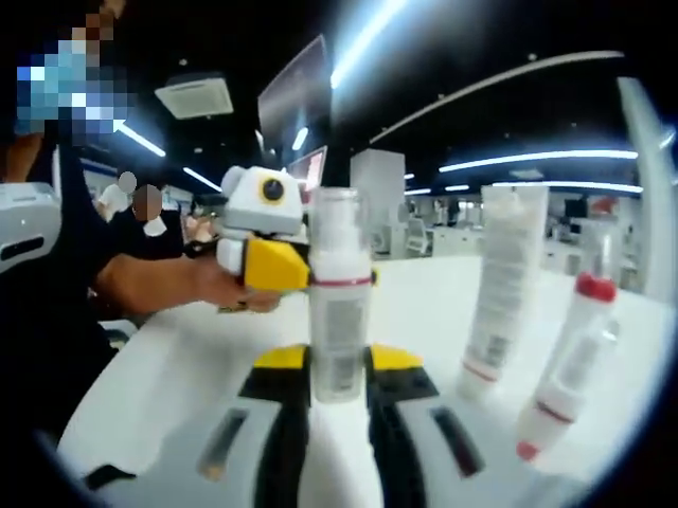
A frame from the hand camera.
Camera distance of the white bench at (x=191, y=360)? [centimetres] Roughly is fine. 19 cm.
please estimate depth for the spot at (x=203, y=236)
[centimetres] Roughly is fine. 229 cm.
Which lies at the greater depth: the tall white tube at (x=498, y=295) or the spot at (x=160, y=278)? The spot at (x=160, y=278).
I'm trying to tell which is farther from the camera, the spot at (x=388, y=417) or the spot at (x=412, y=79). The spot at (x=412, y=79).
